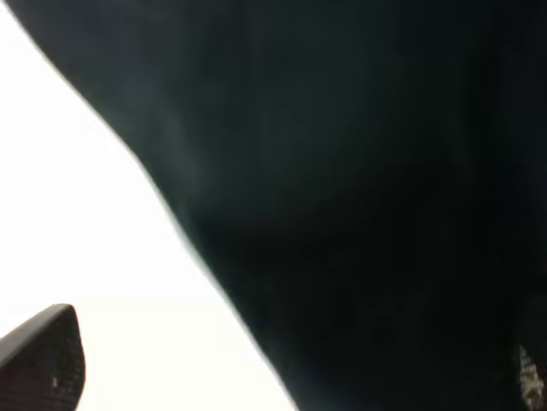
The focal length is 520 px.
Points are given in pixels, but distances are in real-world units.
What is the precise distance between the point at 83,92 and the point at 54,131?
0.054 feet

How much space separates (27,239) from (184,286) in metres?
0.06

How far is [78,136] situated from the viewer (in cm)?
17.3

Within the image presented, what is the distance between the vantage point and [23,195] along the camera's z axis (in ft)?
0.58

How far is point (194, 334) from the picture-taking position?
203mm

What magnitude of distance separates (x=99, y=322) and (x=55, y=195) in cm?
5.0

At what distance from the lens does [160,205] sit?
184mm

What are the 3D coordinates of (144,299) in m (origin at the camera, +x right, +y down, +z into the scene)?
(-0.048, 0.036, 0.195)

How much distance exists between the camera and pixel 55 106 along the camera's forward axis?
169mm

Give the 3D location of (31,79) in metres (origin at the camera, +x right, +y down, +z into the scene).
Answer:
(-0.076, -0.039, 0.165)

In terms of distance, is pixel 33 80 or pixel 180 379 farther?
pixel 180 379

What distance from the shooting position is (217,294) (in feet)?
0.65

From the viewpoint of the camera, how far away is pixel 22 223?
0.18 m

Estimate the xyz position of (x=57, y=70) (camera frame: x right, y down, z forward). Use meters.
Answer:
(-0.068, -0.041, 0.165)

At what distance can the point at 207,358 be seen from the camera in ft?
0.68

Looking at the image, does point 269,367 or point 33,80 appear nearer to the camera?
point 33,80

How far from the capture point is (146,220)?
7.30 inches

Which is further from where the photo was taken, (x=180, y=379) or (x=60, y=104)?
(x=180, y=379)

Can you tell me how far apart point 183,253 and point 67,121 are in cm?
6.0

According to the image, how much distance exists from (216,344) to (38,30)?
0.419ft
